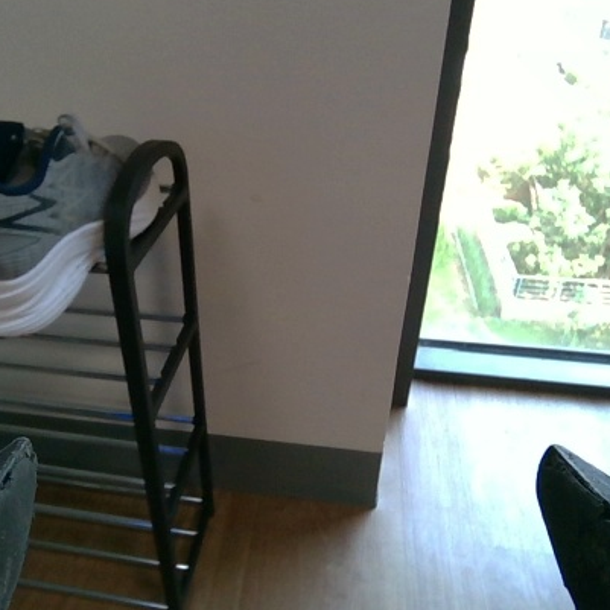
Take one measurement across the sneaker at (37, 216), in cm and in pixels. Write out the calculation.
True span ≈ 15.4 cm
Opposite edges: (20, 123), (57, 317)
Span in pixels = √((57 − 20)² + (317 − 123)²) = 197 px
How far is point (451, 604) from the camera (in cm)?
78.5
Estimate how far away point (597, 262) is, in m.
1.097
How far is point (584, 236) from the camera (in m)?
1.073
